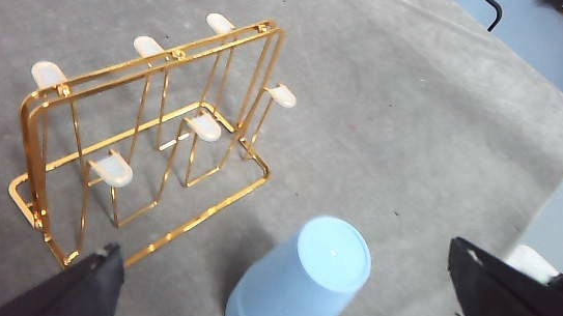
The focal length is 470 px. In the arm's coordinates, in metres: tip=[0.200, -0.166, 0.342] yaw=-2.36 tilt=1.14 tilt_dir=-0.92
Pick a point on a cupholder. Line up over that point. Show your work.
Cupholder: pixel (146, 136)
Where the gripper would land: below the image
Error right in the image ~ -0.079 m
Error up in the image ~ 0.304 m
Image right, in the arm's axes = (cos(yaw), sin(yaw)) = (cos(-2.36), sin(-2.36)) = (-0.710, -0.704)
Image up, in the arm's axes = (-sin(yaw), cos(yaw)) = (0.704, -0.710)
Move = error right * image right + error up * image up = -0.079 * (-0.710, -0.704) + 0.304 * (0.704, -0.710) = (0.270, -0.160) m
Goal = tip + move = (0.200, -0.166) + (0.270, -0.160) = (0.470, -0.326) m
Distance to move = sqrt(0.270**2 + (-0.160)**2) = 0.314 m
Lined up already (within 0.02 m)? 0.314 >= 0.02, so no
